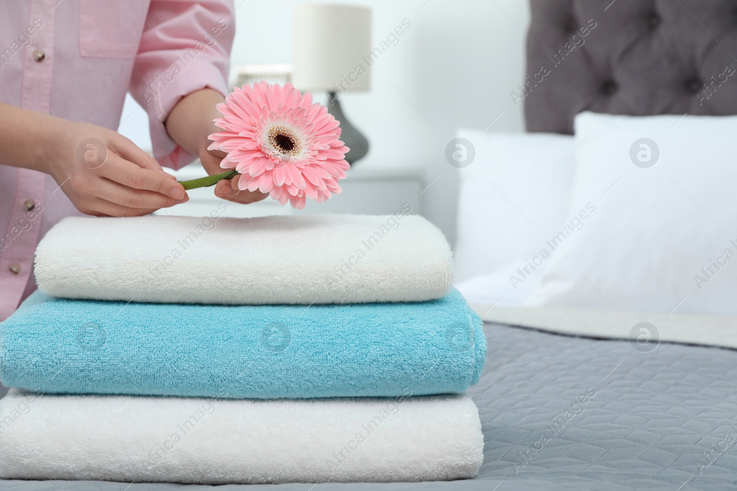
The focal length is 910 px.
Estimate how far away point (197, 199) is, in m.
2.214
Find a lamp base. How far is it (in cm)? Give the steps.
Location: (348, 132)
Opposite edges: (328, 92), (360, 158)
Size in pixels = sqrt((360 - 328)^2 + (158 - 92)^2) = 73 px
Actual size: about 18.0 cm
Depth = focal length * actual size / size in pixels = 910 * 18.0 / 73 = 224.4 cm
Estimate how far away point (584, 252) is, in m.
1.515
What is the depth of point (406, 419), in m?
0.785
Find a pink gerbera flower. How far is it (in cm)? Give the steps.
Location: (282, 143)
Opposite edges: (219, 104), (339, 186)
Size in pixels = sqrt((339 - 219)^2 + (186 - 104)^2) = 145 px
Actual size: about 13.1 cm
Depth = focal length * actual size / size in pixels = 910 * 13.1 / 145 = 82.2 cm
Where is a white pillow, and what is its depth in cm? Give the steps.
Location: (509, 209)
Opposite edges: (478, 302), (533, 134)
Size in pixels = sqrt((533 - 478)^2 + (302 - 134)^2) = 177 px
Actual size: about 35.8 cm
Depth = focal length * actual size / size in pixels = 910 * 35.8 / 177 = 184.1 cm
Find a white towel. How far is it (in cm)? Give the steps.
Location: (245, 259)
Opposite edges: (38, 259), (451, 262)
Size in pixels = sqrt((451 - 38)^2 + (262 - 259)^2) = 413 px
Actual size: about 36.0 cm
Depth = focal length * actual size / size in pixels = 910 * 36.0 / 413 = 79.3 cm
